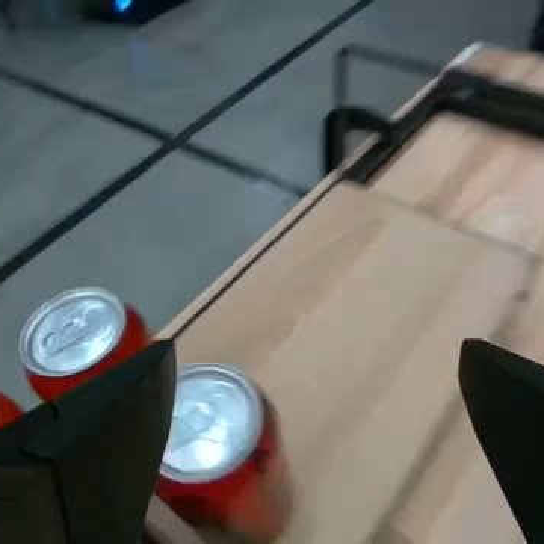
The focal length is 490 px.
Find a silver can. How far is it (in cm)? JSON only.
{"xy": [73, 331], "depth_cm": 24.5}
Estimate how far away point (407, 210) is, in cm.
46.4
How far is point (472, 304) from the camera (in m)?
0.38
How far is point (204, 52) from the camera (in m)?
2.56
